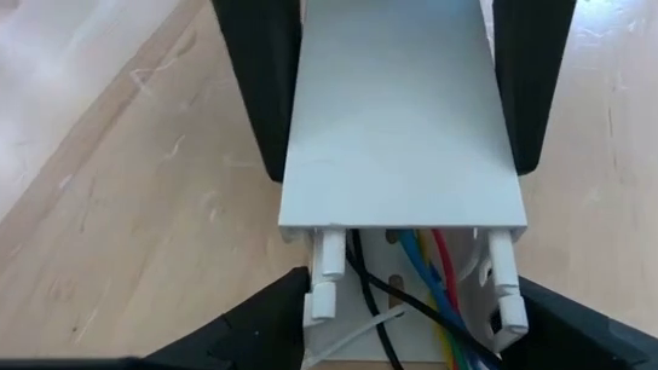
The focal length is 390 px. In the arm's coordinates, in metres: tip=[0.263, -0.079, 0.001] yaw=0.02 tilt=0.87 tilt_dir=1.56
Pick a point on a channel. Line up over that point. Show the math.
Channel: at (398, 115)
Going straight down, the gripper lands at: (389, 290)
Offset right in the image ≈ 0.000 m
Offset up in the image ≈ 0.028 m
Image right, in the arm's axes = (cos(yaw), sin(yaw)) = (cos(0.02), sin(0.02)) = (1.000, 0.020)
Image up, in the arm's axes = (-sin(yaw), cos(yaw)) = (-0.020, 1.000)
Move = offset right × image right + offset up × image up = 0.000 × (1.000, 0.020) + 0.028 × (-0.020, 1.000) = (-0.001, 0.028) m
Target = tip + move = (0.263, -0.079) + (-0.001, 0.028) = (0.262, -0.051) m
Length of the move = √((-0.001)² + 0.028²) = 0.028 m
Lined up to begin with (within 0.02 m)? 0.028 ≥ 0.02, so no
